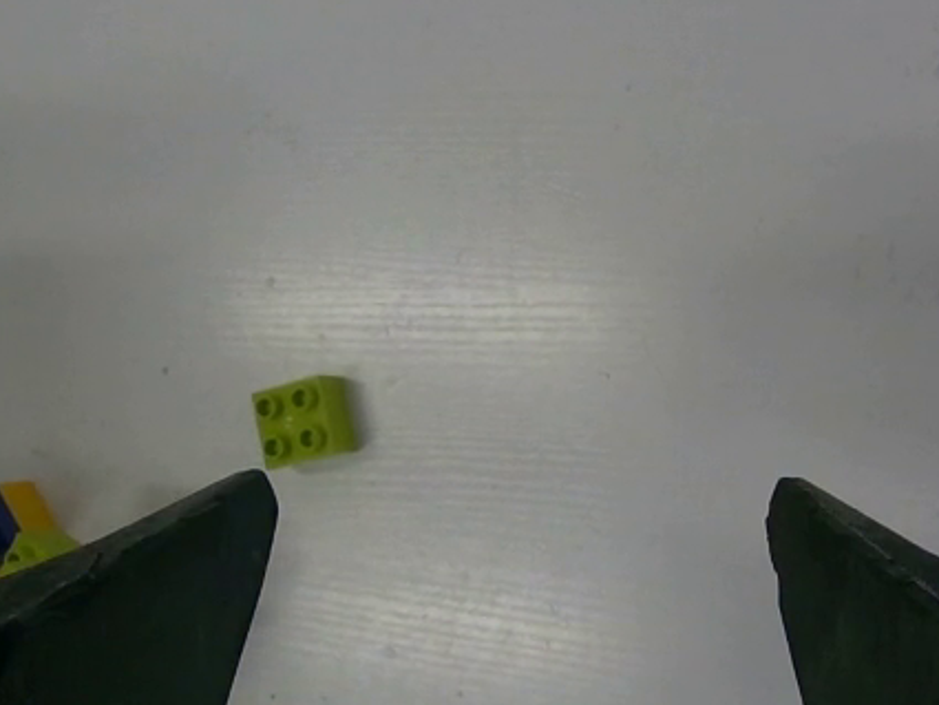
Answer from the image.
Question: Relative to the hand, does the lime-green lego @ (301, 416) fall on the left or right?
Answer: Left

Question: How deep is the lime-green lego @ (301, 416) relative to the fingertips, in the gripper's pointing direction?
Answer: Roughly 128 mm

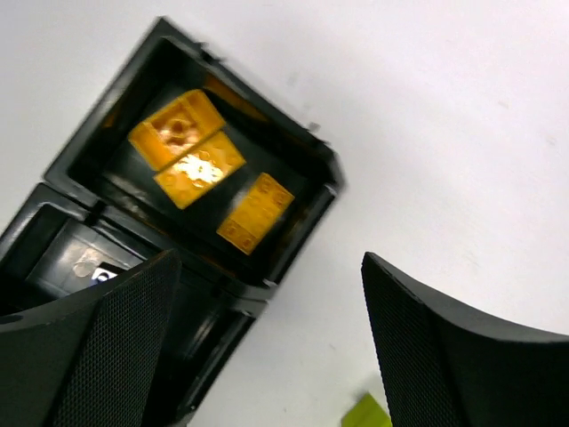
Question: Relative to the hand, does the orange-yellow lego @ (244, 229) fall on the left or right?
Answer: Left

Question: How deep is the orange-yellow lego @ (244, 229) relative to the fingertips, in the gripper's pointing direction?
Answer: Roughly 92 mm

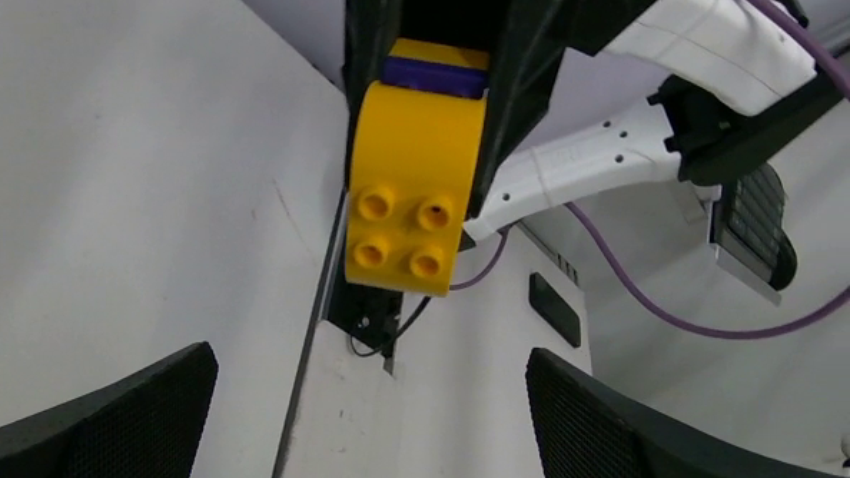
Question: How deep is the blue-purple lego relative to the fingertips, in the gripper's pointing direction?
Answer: Roughly 67 mm

